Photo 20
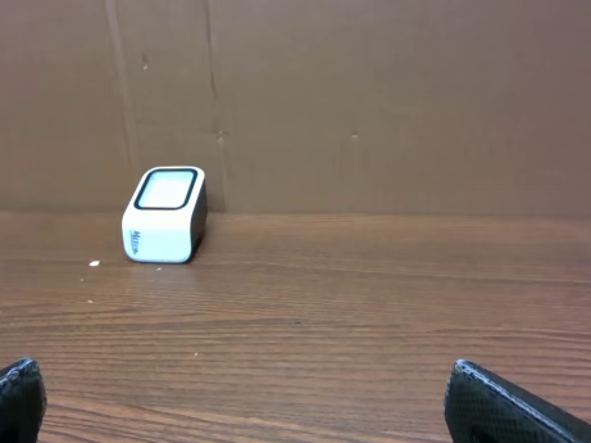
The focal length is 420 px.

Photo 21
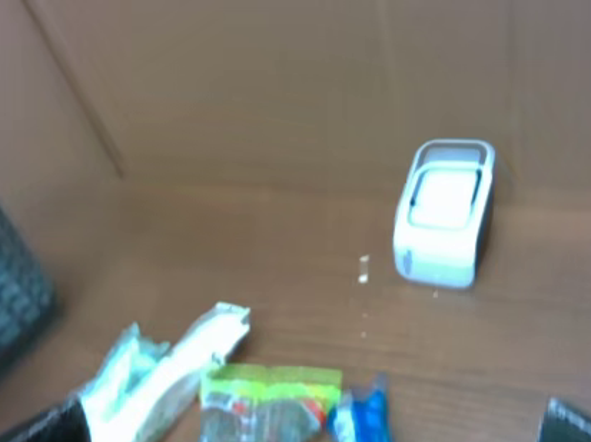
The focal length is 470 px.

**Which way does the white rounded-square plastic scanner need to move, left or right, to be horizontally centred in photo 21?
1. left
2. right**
1

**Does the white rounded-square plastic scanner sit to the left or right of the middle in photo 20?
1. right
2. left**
2

